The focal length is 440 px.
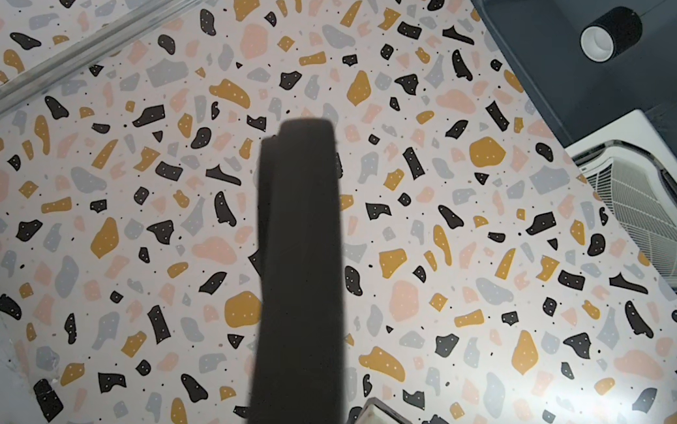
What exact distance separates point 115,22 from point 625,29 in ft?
6.434

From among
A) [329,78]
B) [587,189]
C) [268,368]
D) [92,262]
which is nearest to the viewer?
[268,368]

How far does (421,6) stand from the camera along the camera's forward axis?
829 mm

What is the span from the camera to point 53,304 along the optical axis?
2.170 ft

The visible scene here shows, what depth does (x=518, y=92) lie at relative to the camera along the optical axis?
0.847 metres

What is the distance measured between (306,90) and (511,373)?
0.555m

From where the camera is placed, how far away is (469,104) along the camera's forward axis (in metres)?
0.827

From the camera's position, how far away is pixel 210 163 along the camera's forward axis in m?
0.735

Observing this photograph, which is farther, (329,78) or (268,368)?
(329,78)

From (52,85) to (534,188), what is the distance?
86.5 cm

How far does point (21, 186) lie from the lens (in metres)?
0.681

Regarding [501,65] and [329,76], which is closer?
[329,76]

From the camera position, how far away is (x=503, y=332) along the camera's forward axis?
2.509 ft

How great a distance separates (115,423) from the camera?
0.648 m

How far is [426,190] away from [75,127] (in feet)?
2.025

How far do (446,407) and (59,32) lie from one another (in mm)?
835

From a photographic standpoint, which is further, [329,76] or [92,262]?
[329,76]

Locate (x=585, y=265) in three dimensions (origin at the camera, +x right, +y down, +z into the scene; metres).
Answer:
(0.416, 0.084, 0.806)

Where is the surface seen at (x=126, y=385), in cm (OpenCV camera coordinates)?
(-33.3, 25.1, 66.0)

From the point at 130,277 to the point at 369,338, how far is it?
399 millimetres

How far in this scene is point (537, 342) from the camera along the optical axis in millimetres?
767

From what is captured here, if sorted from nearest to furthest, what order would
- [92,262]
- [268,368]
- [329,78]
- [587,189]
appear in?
[268,368]
[92,262]
[329,78]
[587,189]

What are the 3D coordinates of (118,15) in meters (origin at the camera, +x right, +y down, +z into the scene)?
(-0.376, -0.312, 0.699)
